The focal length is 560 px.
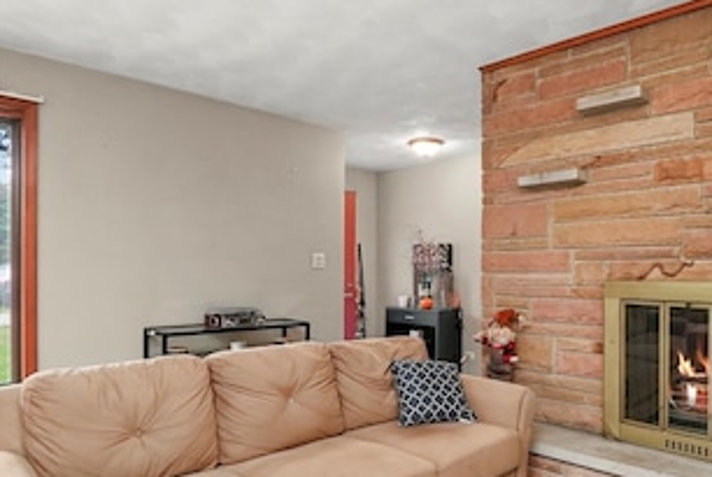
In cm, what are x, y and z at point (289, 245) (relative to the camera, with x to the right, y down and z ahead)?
(-53, 8, 497)

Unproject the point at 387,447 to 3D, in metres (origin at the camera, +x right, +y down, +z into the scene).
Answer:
(0.15, 0.92, 2.40)

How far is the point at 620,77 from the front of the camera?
3.05 metres

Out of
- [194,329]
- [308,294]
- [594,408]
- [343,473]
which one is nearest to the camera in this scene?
[343,473]

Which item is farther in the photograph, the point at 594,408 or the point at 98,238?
the point at 98,238

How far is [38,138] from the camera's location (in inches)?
149

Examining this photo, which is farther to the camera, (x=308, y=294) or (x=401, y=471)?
(x=308, y=294)

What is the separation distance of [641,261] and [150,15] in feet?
9.48

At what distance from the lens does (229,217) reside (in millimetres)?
4605

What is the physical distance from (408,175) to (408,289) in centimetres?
142

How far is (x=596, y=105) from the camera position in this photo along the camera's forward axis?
3.01 meters

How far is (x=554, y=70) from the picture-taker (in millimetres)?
3354

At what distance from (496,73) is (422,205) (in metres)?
3.19

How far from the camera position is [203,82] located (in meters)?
4.20

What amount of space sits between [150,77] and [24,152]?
36.6 inches

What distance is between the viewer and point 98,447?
208cm

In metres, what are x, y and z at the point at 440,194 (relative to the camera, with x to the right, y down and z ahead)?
(1.04, -0.50, 6.59)

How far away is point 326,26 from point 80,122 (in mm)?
1821

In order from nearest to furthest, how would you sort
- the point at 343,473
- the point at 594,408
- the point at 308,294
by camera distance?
the point at 343,473 → the point at 594,408 → the point at 308,294

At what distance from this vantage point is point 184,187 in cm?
436

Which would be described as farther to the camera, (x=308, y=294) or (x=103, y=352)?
(x=308, y=294)

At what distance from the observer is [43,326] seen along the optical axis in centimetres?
373

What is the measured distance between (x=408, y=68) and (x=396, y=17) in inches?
29.2
